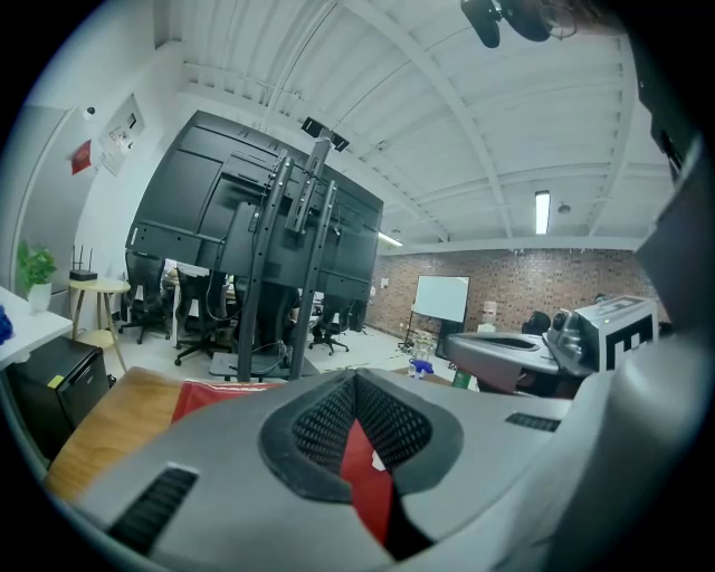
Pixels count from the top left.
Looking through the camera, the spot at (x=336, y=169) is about 252 centimetres away.
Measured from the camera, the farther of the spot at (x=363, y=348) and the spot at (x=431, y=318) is the spot at (x=431, y=318).
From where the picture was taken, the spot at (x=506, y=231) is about 285 centimetres away.
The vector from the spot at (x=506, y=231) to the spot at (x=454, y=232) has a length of 134 centimetres.
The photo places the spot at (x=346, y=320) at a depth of 282 centimetres.
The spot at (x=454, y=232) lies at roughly 400 centimetres from the camera.
